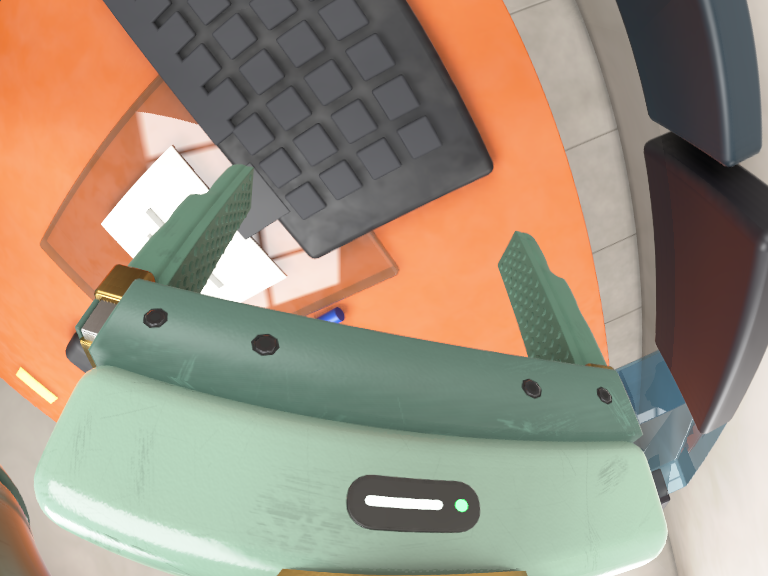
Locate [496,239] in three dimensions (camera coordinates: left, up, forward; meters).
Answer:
(-0.115, 0.050, 0.366)

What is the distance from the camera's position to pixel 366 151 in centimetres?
28.6

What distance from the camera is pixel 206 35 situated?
0.221 m

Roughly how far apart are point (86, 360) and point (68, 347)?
0.046 metres

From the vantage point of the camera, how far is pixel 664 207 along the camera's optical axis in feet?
0.945

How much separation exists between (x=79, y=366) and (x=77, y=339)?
75 mm

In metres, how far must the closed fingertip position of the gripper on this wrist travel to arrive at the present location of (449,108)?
0.169

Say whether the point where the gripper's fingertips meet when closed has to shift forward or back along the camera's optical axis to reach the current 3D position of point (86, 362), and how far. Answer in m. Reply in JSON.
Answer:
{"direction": "forward", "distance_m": 0.322}

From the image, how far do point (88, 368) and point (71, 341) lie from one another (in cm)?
5.9

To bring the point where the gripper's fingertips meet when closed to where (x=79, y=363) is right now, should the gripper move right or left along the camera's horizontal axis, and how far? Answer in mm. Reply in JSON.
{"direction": "left", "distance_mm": 522}

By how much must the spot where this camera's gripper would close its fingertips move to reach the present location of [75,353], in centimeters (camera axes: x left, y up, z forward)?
(51.1, -13.8, 30.9)

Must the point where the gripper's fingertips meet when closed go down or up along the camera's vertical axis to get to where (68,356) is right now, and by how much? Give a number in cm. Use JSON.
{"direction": "down", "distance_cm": 14.7}

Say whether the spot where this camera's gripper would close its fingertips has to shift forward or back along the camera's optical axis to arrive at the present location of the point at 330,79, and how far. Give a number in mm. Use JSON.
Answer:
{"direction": "forward", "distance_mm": 97}

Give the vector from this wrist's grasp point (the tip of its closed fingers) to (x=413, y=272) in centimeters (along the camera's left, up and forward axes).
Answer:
(-3.1, -1.3, 24.6)

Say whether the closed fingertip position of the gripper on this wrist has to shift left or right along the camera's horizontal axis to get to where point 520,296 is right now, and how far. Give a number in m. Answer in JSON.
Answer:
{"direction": "right", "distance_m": 0.052}

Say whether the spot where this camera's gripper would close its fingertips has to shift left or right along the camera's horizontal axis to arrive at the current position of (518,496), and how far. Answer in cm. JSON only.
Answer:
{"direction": "right", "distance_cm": 2.0}

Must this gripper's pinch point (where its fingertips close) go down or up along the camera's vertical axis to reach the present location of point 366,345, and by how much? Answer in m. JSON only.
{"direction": "down", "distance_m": 0.040}

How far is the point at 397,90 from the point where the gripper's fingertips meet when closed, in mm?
158

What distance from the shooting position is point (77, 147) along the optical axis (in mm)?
286

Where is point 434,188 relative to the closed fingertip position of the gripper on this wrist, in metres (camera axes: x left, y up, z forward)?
(-0.044, 0.057, 0.163)
